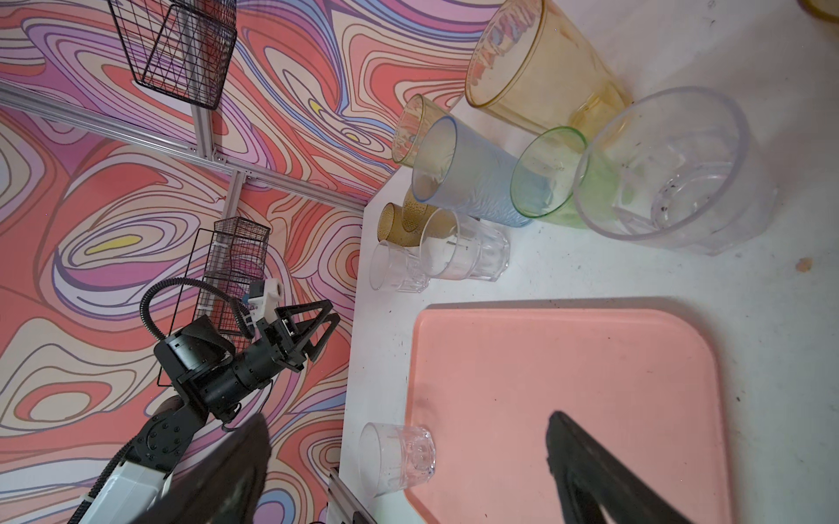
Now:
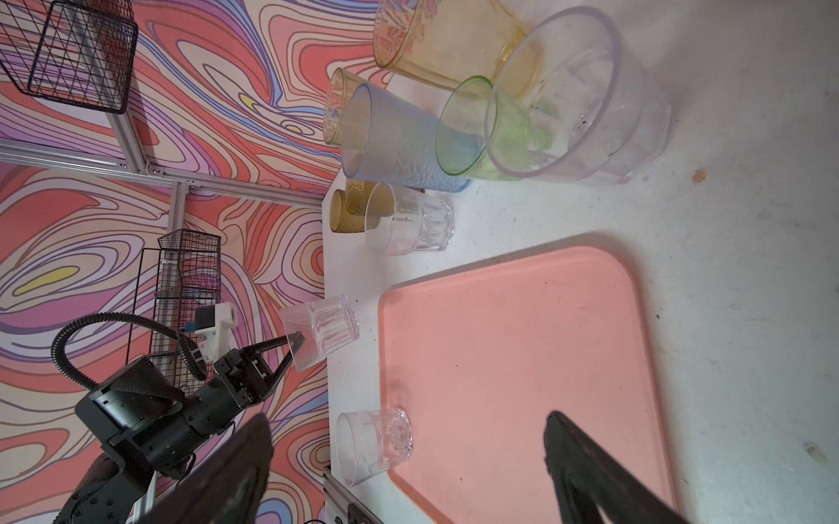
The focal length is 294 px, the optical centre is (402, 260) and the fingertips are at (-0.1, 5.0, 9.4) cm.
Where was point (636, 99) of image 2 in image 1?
[752, 186]
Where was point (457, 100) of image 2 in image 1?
[540, 144]
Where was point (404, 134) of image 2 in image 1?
[481, 168]
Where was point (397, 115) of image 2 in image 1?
[477, 149]
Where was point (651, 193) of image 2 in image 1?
[743, 271]
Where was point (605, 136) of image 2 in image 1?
[713, 216]
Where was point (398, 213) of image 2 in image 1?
[453, 238]
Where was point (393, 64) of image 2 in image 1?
[487, 106]
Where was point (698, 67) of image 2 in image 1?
[814, 156]
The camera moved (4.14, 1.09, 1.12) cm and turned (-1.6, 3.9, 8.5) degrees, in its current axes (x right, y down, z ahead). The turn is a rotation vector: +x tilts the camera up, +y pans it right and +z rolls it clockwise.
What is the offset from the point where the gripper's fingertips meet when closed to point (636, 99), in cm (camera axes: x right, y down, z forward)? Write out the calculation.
Same point in image 1: (752, 186)
Lens distortion: small
Without the rotation = (752, 186) rotated by (1.6, -3.9, -8.5) degrees = (696, 136)
Shift in x = 696 - 636 = 60 px
Pixels from centre = 696 - 402 = 294 px
Depth = (focal length × move right - pixels from centre × move ahead) / shift = (294 × 4.14 - 294 × 1.12) / 60 = (1217.16 - 329.28) / 60 = 887.88 / 60 = 14.8 cm
Right of the camera ≈ 11.9 cm
Down from the camera ≈ -7.7 cm
Offset = (right, down, depth) - fingertips = (11.9, -7.7, 14.8) - (-0.1, 5.0, 9.4) = (12.0, -12.7, 5.4) cm
Would closing now pinch that exact spot? no
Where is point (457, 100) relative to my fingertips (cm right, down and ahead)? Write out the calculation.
Same point in image 1: (540, 144)
Lens distortion: small
Without the rotation = (540, 144) rotated by (1.6, -3.9, -8.5) degrees = (499, 120)
Shift in x = 499 - 457 = 42 px
Pixels from centre = 499 - 402 = 97 px
Depth = (focal length × move right - pixels from centre × move ahead) / shift = (294 × 4.14 - 97 × 1.12) / 42 = (1217.16 - 108.64) / 42 = 1108.52 / 42 = 26.4 cm
Right of the camera ≈ 5.0 cm
Down from the camera ≈ -13.6 cm
Offset = (right, down, depth) - fingertips = (5.0, -13.6, 26.4) - (-0.1, 5.0, 9.4) = (5.1, -18.6, 17.0) cm
Would closing now pinch that exact spot? no
